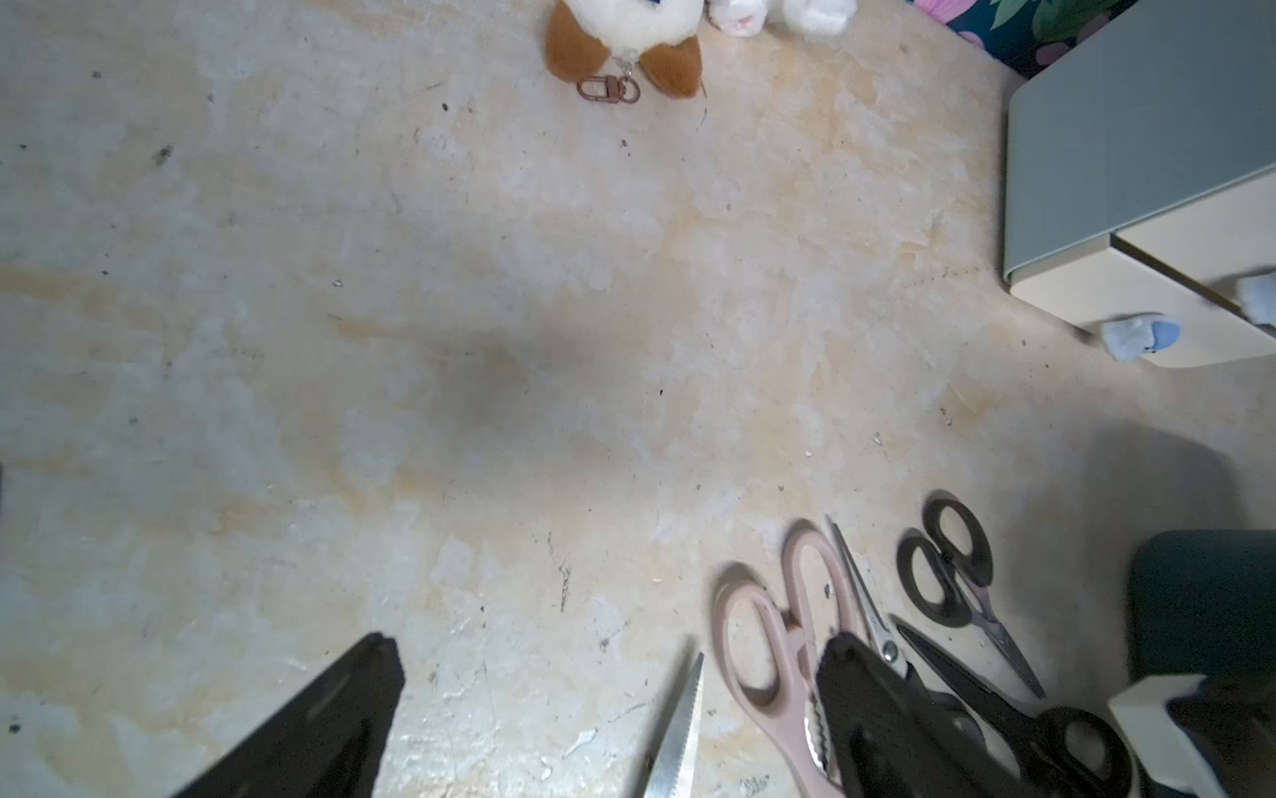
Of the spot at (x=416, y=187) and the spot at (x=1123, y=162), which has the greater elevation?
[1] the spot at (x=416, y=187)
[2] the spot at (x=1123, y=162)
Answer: 2
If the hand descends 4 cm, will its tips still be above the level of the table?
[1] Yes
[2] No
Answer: 1
